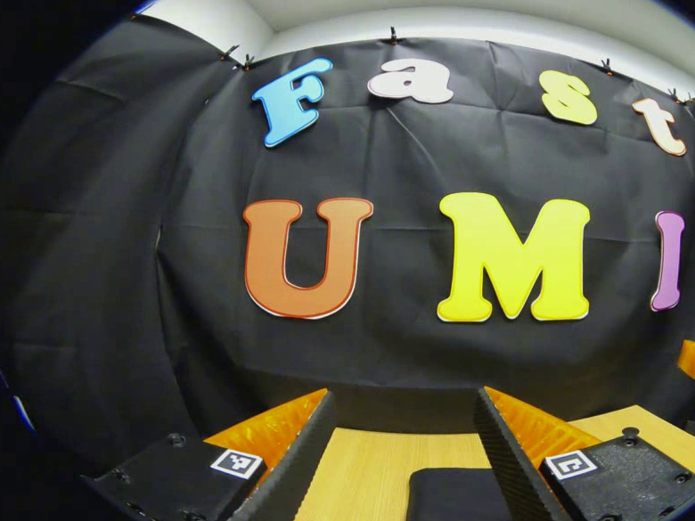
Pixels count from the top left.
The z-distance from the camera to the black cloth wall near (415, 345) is 56.6 cm.
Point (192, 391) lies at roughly 66.5 cm from the camera.
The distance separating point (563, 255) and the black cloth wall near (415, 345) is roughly 40.1 cm.
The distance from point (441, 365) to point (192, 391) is 70.4 cm.
